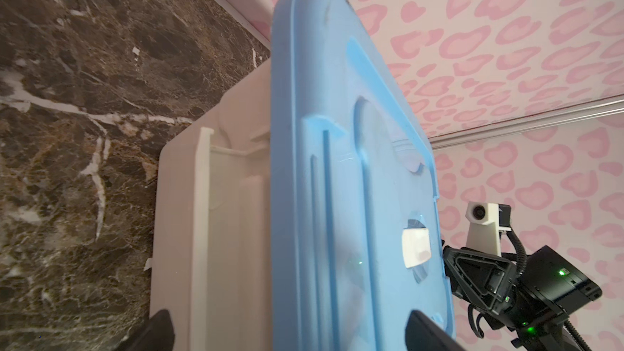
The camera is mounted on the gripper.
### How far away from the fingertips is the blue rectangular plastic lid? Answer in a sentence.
The straight-line distance between the gripper tips and the blue rectangular plastic lid is 7.6 centimetres.

